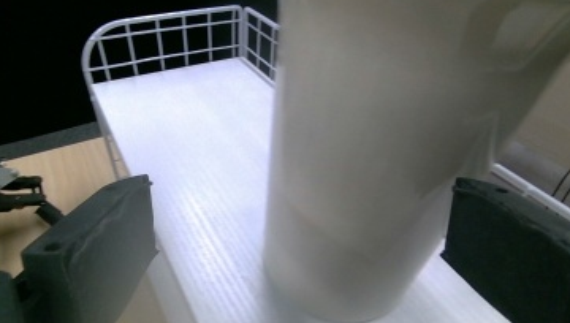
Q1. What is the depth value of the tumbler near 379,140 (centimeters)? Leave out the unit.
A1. 10.3

